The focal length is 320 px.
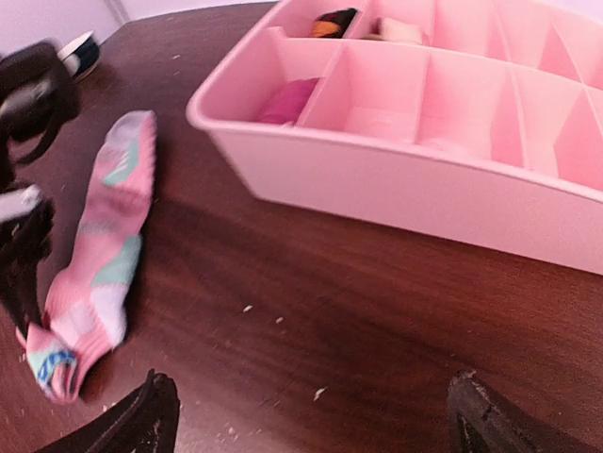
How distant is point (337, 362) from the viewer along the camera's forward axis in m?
0.165

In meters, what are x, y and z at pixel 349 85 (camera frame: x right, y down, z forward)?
(0.033, -0.106, 0.227)

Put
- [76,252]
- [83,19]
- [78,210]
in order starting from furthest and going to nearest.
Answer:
[83,19] > [78,210] > [76,252]

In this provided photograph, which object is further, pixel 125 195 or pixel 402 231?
pixel 125 195

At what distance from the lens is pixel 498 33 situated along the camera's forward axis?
0.197 metres

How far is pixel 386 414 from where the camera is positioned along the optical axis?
0.477ft

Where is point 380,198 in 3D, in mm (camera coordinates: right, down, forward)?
(40, -14, 169)

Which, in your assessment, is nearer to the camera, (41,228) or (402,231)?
(41,228)

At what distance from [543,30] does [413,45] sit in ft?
0.568

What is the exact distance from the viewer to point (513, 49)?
240mm

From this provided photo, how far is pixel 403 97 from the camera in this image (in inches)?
8.85

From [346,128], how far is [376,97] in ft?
0.115

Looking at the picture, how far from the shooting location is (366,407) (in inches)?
5.88

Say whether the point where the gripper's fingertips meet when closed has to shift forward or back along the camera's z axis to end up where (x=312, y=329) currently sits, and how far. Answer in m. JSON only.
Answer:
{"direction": "forward", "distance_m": 0.085}

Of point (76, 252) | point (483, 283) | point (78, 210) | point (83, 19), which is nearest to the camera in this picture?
point (483, 283)

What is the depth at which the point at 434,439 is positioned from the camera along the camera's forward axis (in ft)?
0.436

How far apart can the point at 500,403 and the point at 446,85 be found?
20.6 centimetres

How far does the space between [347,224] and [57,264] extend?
0.270 metres

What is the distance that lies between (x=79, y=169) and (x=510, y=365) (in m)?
0.437

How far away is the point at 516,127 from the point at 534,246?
0.234 feet

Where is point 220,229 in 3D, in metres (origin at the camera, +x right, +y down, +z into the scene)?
(-0.061, 0.004, 0.223)

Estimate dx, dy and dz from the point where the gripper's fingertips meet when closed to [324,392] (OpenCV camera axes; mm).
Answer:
(8, 36, 66)

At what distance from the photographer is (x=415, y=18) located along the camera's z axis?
25.8cm

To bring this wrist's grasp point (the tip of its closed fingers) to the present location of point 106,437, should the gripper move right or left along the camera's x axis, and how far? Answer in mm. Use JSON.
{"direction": "left", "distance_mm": 48}

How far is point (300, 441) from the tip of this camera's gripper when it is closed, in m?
0.082

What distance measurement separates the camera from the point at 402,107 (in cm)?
23.2

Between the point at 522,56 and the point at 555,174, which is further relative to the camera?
the point at 522,56
